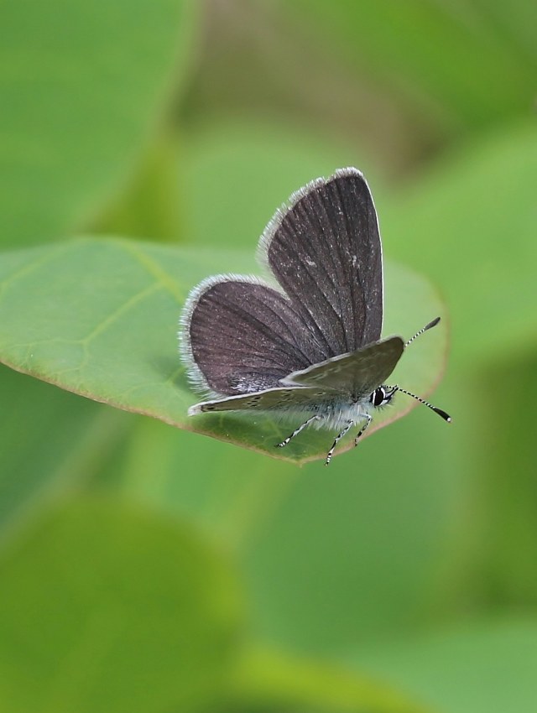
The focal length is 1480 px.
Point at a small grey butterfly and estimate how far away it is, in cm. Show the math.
Position in the image: (301, 319)
Endpoints: (276, 444), (359, 173)
Size in the image = √((359 - 276)² + (444 - 173)²) = 283 px
True size ≈ 1.8 cm
Depth = focal length × true size / size in the image = 1480 × 1.8 / 283 = 9.4 cm
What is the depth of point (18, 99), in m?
0.105
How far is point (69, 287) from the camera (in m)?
0.088
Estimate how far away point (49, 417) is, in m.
0.093
